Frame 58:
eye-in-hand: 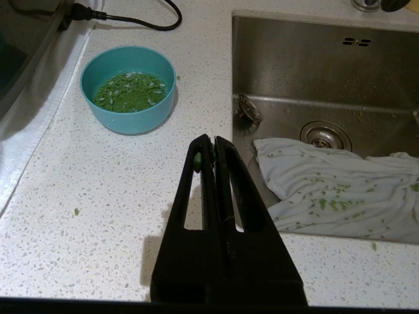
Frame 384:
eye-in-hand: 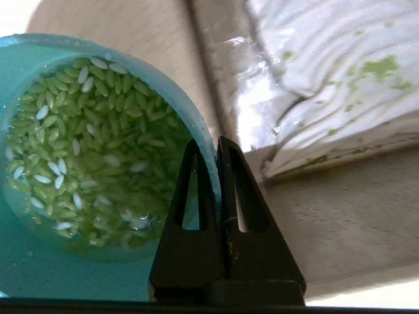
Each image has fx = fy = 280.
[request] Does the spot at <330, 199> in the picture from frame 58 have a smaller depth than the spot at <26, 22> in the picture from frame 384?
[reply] No
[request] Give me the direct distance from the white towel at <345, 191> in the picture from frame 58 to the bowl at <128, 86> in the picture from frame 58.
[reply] ~0.402 m
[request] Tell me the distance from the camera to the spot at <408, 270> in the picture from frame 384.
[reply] ~0.250 m
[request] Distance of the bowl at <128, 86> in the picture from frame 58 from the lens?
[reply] ~0.343 m
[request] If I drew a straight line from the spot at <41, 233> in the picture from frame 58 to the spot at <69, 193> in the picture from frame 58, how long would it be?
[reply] ~0.046 m
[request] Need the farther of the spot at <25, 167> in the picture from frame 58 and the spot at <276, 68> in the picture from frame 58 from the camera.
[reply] The spot at <276, 68> in the picture from frame 58
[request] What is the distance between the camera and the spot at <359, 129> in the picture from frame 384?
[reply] ~0.363 m
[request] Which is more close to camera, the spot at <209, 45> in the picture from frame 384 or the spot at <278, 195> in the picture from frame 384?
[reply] The spot at <209, 45> in the picture from frame 384
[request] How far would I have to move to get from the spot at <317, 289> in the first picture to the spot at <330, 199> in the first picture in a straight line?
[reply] ~0.254 m
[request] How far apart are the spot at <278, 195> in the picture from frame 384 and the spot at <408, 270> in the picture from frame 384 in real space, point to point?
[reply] ~0.161 m
